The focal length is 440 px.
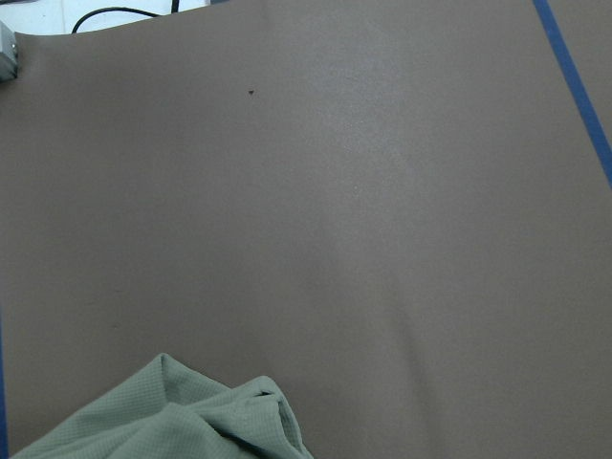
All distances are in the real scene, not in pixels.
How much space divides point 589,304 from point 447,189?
4.19 inches

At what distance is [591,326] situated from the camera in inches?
10.12

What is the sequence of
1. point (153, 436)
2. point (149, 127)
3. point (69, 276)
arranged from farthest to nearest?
point (149, 127)
point (69, 276)
point (153, 436)

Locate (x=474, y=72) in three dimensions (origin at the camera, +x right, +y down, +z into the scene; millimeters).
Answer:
(114, -106, 302)

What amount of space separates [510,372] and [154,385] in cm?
20.4

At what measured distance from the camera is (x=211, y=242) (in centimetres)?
27.7

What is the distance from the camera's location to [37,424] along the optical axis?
252 mm

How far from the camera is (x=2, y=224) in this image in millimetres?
285

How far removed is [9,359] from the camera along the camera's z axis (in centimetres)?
26.3

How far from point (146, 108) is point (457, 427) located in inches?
10.99

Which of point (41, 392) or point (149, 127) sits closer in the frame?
point (41, 392)

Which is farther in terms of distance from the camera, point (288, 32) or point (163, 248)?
point (288, 32)

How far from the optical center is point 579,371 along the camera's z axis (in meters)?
0.251

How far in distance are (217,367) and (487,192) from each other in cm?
19.7

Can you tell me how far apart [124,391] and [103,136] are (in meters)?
0.165

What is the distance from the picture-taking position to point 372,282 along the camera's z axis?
0.877ft

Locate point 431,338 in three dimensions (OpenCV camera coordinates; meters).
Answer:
(0.073, 0.064, 0.258)

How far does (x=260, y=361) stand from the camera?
0.845 ft

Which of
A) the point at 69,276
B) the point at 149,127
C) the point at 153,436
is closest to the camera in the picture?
the point at 153,436

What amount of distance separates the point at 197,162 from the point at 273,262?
0.085 metres

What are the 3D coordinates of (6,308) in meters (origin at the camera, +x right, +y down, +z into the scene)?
(-0.185, 0.049, 0.271)

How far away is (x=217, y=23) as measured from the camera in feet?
1.046

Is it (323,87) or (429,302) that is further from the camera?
(323,87)
